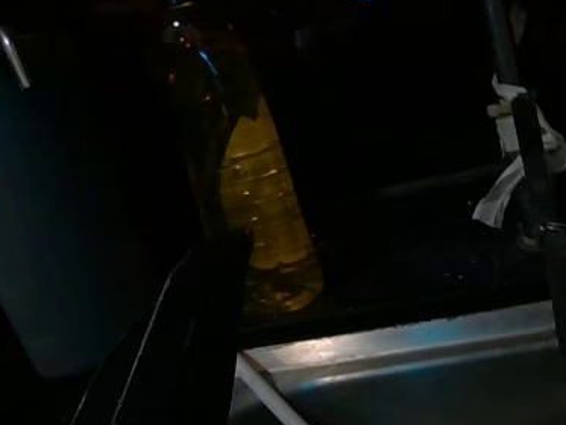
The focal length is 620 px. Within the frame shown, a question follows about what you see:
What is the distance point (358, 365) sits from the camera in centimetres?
41.7

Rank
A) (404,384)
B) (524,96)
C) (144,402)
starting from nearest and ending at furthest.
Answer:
(144,402)
(524,96)
(404,384)

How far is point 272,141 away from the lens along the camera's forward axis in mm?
443

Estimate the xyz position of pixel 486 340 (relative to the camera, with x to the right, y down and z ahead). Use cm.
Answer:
(13.0, 8.2, 39.0)

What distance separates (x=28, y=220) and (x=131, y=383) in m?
0.401

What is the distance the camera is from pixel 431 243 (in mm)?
480

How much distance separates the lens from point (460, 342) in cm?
39.6

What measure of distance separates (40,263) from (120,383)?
40.6 cm

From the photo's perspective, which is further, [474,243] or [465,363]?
[474,243]

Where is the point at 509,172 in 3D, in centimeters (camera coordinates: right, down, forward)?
(14.3, -2.5, 37.6)

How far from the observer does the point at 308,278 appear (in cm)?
47.1

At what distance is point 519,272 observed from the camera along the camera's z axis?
0.408 m

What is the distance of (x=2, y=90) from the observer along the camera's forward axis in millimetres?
419

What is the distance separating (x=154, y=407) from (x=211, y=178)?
1.335ft

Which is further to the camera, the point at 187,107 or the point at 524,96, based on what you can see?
the point at 187,107

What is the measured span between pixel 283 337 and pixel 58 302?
161 millimetres

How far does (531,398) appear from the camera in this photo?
15.06 inches

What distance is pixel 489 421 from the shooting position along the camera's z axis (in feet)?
1.290

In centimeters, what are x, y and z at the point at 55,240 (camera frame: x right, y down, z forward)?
(-15.7, 1.8, 44.8)

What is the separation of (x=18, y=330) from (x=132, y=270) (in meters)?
0.093

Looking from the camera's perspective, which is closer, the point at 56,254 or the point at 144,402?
the point at 144,402

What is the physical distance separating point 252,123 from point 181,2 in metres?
0.098

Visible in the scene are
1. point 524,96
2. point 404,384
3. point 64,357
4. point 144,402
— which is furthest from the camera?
point 64,357
